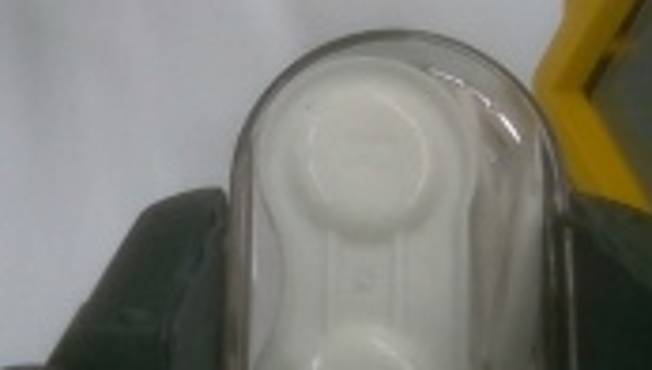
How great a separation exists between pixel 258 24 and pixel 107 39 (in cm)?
6.7

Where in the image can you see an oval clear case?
(397,300)

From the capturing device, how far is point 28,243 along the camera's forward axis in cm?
28.1

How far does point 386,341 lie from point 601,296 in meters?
0.02

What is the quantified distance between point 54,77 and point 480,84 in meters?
0.27

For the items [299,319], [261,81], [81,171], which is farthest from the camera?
[261,81]

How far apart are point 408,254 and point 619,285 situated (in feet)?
0.07

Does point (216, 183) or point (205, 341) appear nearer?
point (205, 341)

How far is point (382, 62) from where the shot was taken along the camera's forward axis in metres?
0.08

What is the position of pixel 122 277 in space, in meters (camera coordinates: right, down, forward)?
(-0.019, 0.009, 0.076)

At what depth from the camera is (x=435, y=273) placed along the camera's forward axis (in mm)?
77

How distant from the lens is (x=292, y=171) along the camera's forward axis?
0.08 m

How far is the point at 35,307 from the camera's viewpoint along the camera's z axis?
10.52 inches

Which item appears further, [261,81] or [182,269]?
[261,81]

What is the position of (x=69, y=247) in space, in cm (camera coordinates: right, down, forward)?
(-8.9, 2.2, 28.3)

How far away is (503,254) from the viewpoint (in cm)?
8.0

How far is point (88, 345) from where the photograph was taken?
6.7 cm

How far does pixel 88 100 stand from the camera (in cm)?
32.4
